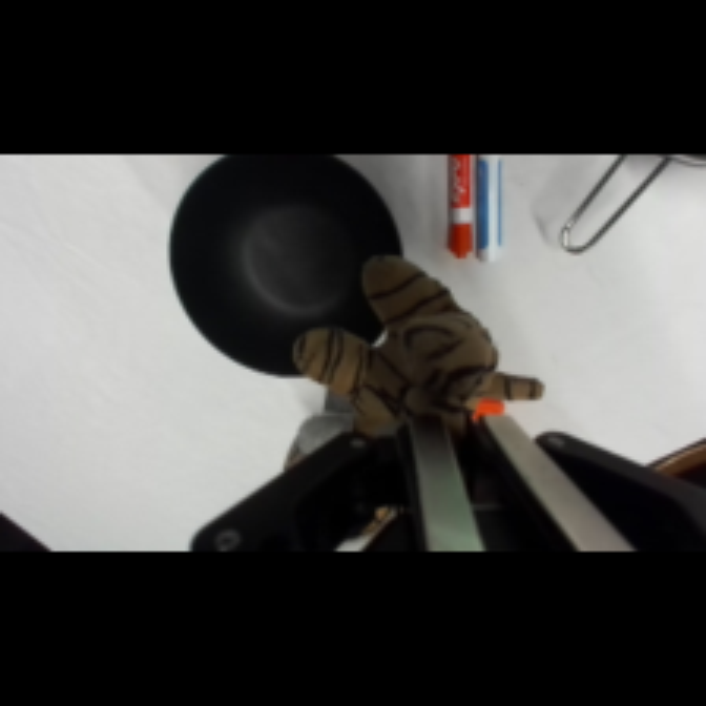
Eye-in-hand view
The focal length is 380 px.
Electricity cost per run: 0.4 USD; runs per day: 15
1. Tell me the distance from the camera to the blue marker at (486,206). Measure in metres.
~0.306m
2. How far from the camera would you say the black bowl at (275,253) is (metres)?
~0.339m
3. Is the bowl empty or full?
The bowl looks empty.
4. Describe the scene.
A gripper holds a brown plush toy with dark stripes above a white surface. A round black bowl sits beside it, with a red marker and a blue and white marker nearby. Part of a metal wire object shows at the upper right.
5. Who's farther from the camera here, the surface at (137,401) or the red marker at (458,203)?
the surface at (137,401)
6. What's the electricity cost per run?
The electricity cost per run is 0.4 USD.
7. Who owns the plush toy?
Can't tell from the photo.
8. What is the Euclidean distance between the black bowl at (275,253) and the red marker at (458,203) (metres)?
~0.160m
